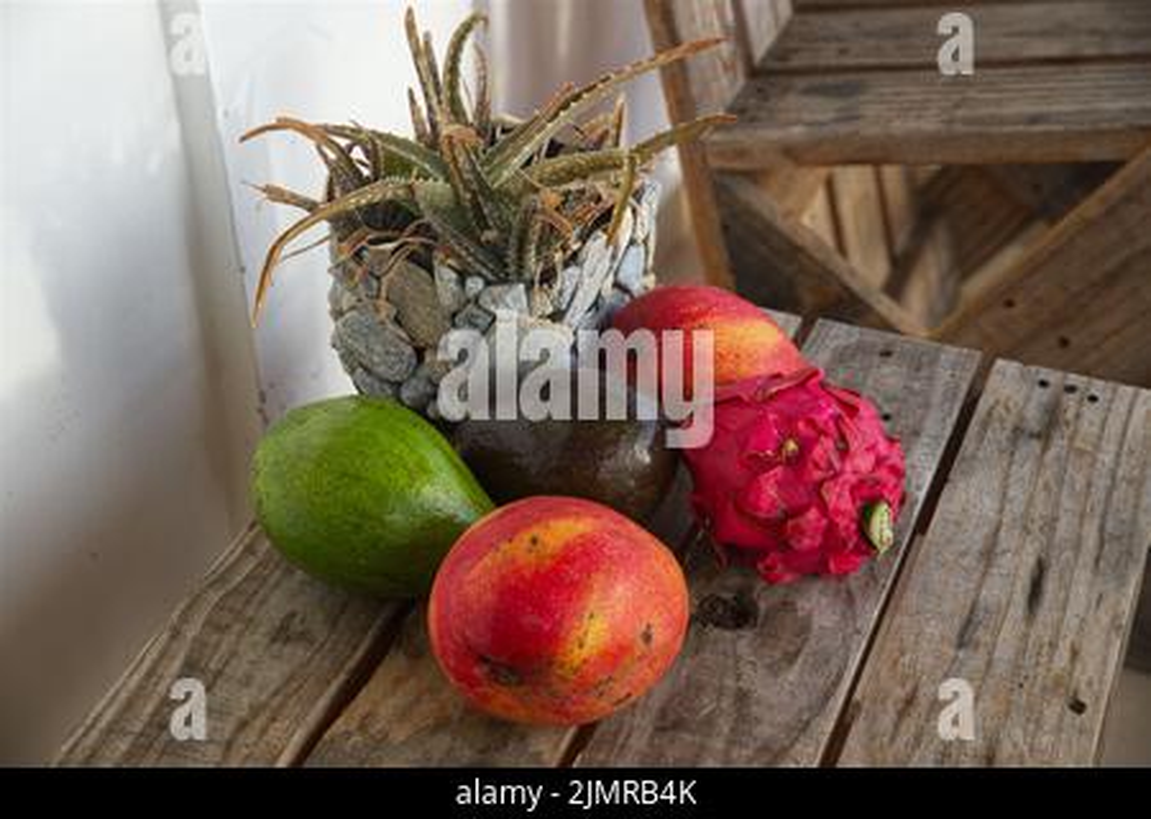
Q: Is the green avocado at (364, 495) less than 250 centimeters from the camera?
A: yes
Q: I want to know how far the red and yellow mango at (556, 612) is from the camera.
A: approx. 97.7 centimeters
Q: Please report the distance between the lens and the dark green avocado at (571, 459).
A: approx. 108.2 centimeters
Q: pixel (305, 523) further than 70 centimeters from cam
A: yes
